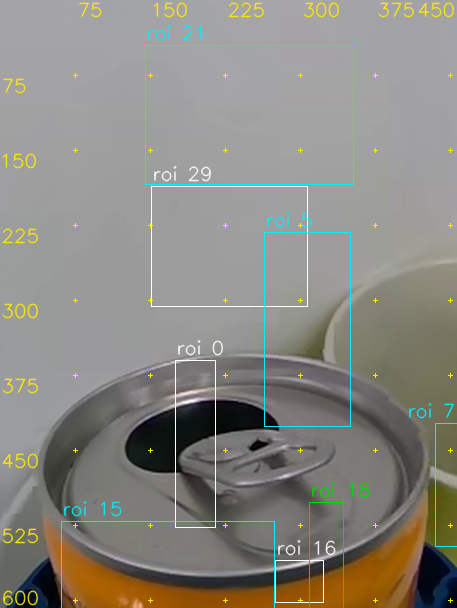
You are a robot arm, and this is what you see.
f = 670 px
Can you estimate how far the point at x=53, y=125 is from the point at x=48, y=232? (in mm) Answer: around 49 millimetres
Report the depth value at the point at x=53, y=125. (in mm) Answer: around 298 millimetres
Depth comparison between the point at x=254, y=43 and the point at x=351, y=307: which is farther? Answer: the point at x=351, y=307
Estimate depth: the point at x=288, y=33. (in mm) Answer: around 342 millimetres
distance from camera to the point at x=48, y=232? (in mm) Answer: around 316 millimetres
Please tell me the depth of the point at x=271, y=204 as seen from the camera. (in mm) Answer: around 382 millimetres
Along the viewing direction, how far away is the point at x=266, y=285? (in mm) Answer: around 408 millimetres
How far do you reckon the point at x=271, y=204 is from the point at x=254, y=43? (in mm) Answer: around 88 millimetres
